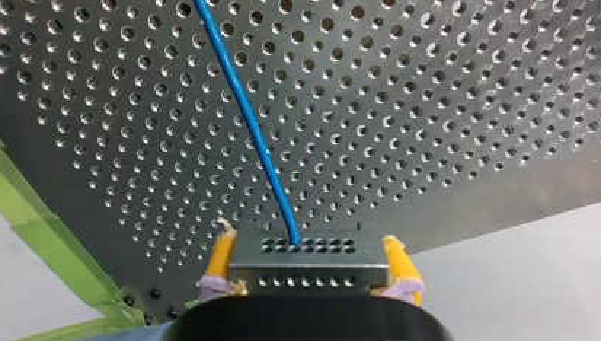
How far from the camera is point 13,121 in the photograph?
0.315 meters

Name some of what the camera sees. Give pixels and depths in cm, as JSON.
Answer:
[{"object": "table", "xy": [444, 107], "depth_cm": 31.7}, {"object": "connector", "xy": [309, 268], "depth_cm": 11.2}]

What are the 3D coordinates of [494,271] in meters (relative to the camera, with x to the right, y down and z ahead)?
(0.183, 0.096, 0.412)

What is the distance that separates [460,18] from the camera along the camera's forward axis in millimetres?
283

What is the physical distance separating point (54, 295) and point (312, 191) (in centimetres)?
27.4

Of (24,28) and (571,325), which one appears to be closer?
(24,28)

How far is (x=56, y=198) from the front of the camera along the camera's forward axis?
1.160 feet

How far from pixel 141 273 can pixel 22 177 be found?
12.8cm

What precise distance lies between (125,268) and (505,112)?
34.3 cm

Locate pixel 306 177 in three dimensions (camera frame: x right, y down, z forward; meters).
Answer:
(0.005, 0.005, 0.346)

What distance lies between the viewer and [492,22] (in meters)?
0.285

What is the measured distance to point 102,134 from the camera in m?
0.322

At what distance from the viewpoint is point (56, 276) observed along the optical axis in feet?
1.326

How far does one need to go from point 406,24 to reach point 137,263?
0.980ft

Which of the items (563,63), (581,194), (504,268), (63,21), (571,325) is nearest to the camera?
(63,21)

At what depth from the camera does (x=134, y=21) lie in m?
0.280

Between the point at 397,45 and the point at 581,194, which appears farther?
the point at 581,194

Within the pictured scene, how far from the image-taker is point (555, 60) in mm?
299
